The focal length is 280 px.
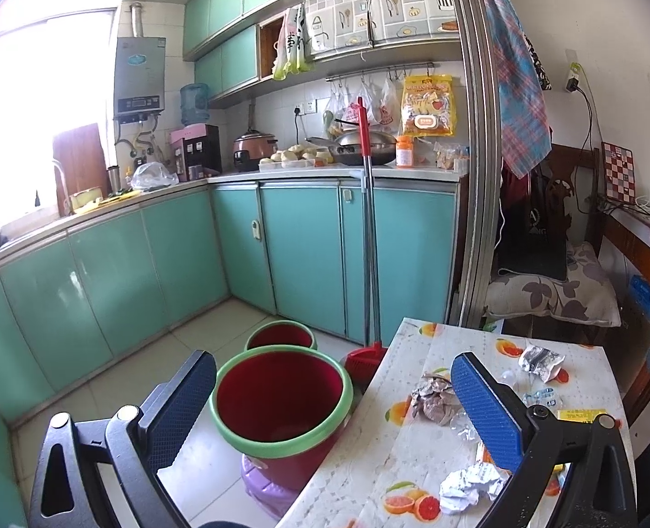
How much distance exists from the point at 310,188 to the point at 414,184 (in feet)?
1.340

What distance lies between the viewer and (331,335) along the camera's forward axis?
1.292 m

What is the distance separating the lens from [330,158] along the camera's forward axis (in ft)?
3.926

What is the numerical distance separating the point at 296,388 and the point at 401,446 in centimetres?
27.7

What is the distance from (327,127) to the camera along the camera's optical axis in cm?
140.3

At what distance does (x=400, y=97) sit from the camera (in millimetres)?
1145

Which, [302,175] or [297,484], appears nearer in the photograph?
[297,484]

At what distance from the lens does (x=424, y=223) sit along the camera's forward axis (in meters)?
0.842

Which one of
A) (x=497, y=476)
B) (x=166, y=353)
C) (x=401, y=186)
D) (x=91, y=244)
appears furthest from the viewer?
(x=166, y=353)

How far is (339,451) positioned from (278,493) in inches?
10.05

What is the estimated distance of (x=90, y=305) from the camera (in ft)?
3.147

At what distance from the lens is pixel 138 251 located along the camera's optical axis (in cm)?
114.8

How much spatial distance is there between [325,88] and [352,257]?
1.052 meters

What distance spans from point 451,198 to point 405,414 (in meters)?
0.623

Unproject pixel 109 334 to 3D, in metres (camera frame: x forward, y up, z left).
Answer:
(1.050, -0.337, 1.061)

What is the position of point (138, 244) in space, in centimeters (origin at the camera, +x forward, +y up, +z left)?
(114.4, 9.8, 90.2)

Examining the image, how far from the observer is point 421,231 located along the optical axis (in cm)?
85.6

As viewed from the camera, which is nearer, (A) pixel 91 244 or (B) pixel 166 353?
(A) pixel 91 244

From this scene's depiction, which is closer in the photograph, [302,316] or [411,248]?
[411,248]

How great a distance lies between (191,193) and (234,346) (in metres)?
0.821

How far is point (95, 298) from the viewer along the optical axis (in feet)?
3.213

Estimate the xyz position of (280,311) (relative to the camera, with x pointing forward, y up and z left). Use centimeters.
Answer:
(143.3, -24.5, 23.3)

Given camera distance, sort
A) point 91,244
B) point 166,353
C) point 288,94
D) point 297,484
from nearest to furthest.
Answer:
point 297,484
point 91,244
point 166,353
point 288,94
